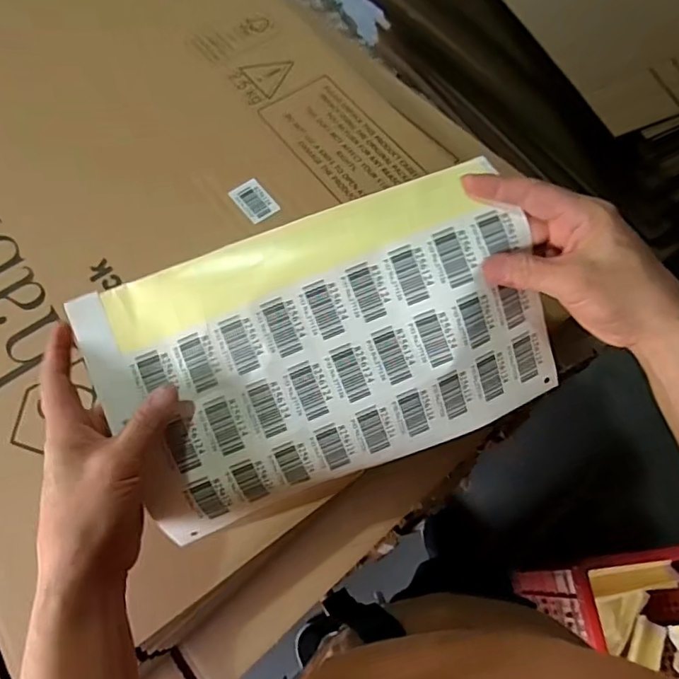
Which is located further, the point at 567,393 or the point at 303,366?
the point at 567,393

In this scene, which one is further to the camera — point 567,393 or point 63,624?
point 567,393

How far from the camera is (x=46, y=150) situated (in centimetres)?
53.4

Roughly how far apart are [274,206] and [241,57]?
7.77 inches

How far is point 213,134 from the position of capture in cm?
54.3

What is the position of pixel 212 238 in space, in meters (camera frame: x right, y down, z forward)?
(-0.118, -0.094, 0.499)

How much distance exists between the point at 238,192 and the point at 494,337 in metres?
0.29

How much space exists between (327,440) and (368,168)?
0.952ft

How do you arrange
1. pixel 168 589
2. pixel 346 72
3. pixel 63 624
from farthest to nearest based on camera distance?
1. pixel 346 72
2. pixel 168 589
3. pixel 63 624

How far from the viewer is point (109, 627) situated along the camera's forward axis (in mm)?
298

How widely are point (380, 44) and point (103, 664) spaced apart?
160.5 centimetres

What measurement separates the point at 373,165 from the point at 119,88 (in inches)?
11.14

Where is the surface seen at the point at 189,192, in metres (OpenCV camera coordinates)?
(-0.144, -0.141, 0.517)

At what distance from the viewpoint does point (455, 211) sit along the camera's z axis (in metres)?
0.35

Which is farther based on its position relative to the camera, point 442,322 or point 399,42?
point 399,42

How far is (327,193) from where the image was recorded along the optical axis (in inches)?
20.26

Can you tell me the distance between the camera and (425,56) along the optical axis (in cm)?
132.6

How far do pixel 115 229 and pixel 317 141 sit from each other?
8.43 inches

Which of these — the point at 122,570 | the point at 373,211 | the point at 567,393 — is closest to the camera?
the point at 122,570

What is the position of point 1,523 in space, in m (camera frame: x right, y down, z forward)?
(-0.250, 0.136, 0.397)

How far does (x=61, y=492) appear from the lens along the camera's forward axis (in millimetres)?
299

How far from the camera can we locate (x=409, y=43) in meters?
1.35

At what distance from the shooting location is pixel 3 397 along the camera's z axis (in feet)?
1.42
